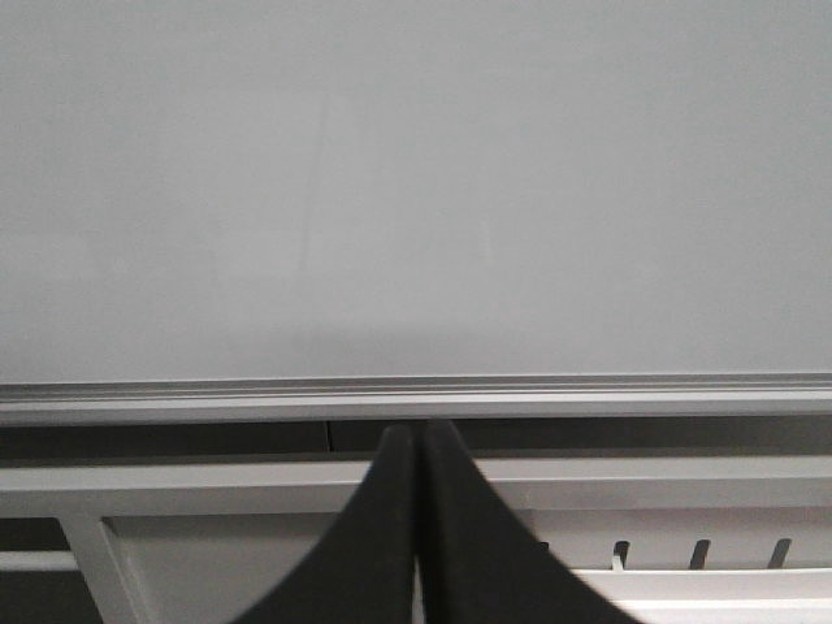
Query: Do you need to move left to be aligned with the rail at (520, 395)?
(A) No
(B) Yes
Result: A
Query: What forward advance puts the fingertips level with the rail?
(A) 3.9cm
(B) 13.2cm
(C) 8.8cm
(D) 5.9cm
Result: B
